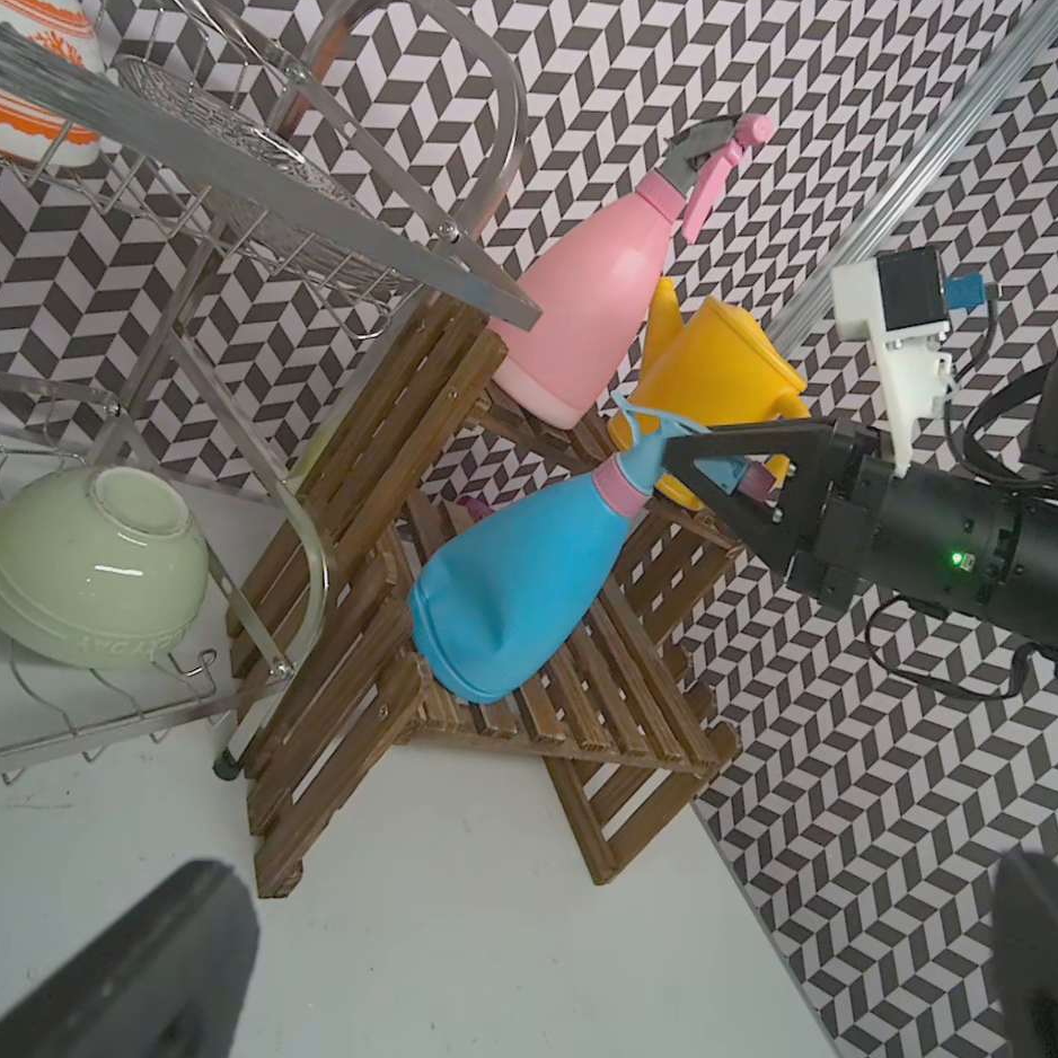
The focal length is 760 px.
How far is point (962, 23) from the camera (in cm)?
82.7
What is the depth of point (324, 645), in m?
0.433
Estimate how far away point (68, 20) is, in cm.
29.1
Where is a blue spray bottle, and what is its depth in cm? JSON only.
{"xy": [518, 589], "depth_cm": 38.7}
